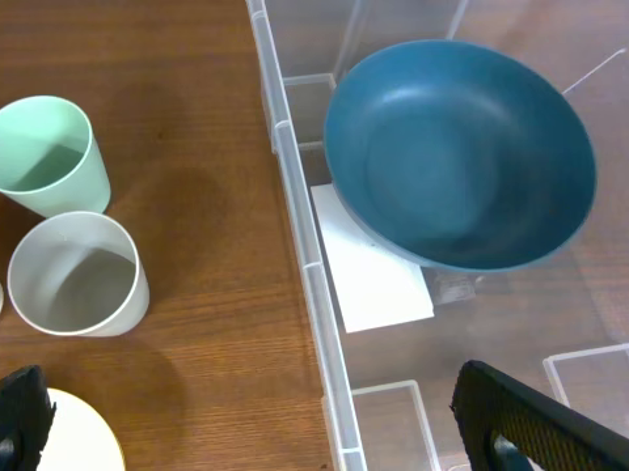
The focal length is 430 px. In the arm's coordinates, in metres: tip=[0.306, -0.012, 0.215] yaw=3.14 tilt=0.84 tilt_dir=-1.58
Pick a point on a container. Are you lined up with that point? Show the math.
Container: pixel (565, 321)
Spot straight below the gripper: (251, 402)
Gap right in the picture ~ 0.245 m
Gap up in the picture ~ 0.059 m
Picture right, in the arm's axes = (cos(yaw), sin(yaw)) = (cos(3.14), sin(3.14)) = (-1.000, 0.002)
Picture up, in the arm's axes = (-sin(yaw), cos(yaw)) = (-0.002, -1.000)
Move = gap right * picture right + gap up * picture up = 0.245 * (-1.000, 0.002) + 0.059 * (-0.002, -1.000) = (-0.245, -0.059) m
Target = tip + move = (0.306, -0.012) + (-0.245, -0.059) = (0.061, -0.071) m
Distance to move = sqrt((-0.245)**2 + (-0.059)**2) = 0.252 m
Lined up (within 0.02 m)? 0.252 >= 0.02, so no
